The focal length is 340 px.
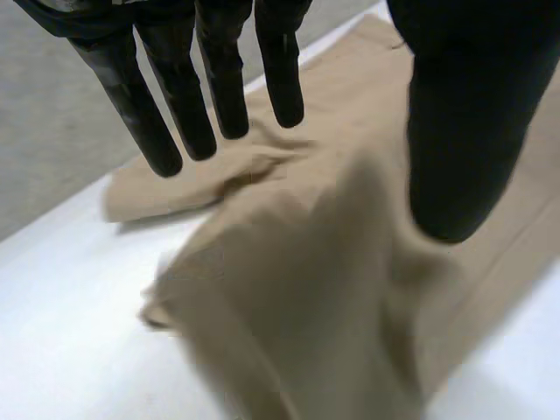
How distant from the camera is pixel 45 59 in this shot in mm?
569

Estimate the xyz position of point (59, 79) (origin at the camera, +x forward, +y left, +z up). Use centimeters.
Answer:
(58.6, 38.2, 23.0)

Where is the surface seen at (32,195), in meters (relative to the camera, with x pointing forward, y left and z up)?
(0.613, 0.447, 0.031)

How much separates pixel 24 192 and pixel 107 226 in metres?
0.204

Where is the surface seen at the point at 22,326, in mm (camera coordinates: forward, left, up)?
(437, 332, -146)

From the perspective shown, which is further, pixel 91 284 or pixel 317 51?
pixel 317 51

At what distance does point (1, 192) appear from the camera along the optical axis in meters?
0.588

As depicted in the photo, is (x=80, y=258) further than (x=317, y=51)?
No

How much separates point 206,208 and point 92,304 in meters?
0.187

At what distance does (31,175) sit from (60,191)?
5.1 centimetres

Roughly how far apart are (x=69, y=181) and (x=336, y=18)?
699mm

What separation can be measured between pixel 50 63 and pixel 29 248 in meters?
0.312

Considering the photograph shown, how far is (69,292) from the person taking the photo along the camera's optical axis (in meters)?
0.456

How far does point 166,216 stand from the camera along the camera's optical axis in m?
0.505

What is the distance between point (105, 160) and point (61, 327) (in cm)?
34.9

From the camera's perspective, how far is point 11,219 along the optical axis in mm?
607

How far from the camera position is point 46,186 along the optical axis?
2.036ft

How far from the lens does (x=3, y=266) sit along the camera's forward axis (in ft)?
1.791

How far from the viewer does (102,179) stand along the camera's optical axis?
25.69 inches

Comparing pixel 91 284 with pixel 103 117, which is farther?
pixel 103 117

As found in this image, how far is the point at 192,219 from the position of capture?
0.480m
